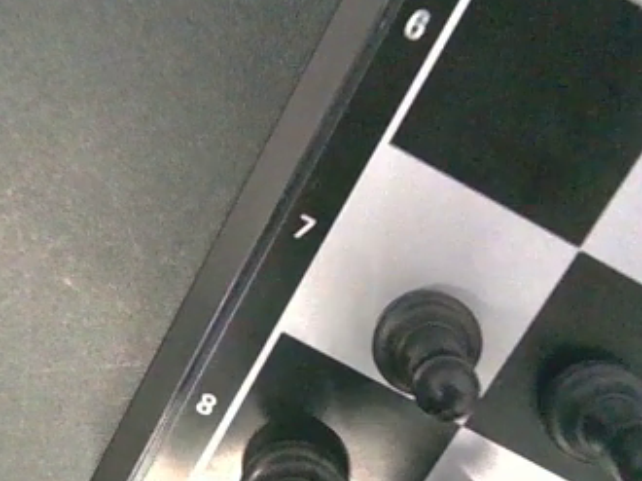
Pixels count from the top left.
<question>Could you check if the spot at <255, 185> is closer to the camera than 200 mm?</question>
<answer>yes</answer>
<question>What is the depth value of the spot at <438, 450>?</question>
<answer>119 mm</answer>
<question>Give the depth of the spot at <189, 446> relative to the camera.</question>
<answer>118 mm</answer>
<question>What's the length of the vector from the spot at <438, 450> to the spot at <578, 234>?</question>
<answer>39 mm</answer>
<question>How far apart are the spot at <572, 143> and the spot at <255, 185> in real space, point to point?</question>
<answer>45 mm</answer>
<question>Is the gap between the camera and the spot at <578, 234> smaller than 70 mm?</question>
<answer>no</answer>
